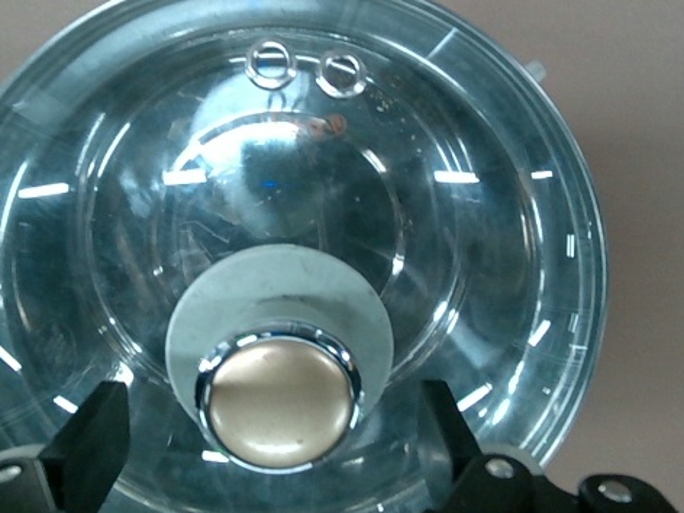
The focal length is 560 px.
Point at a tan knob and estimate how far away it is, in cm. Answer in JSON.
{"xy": [278, 400], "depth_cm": 14.9}
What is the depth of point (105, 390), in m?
0.144
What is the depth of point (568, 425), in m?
0.216
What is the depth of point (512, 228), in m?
0.224
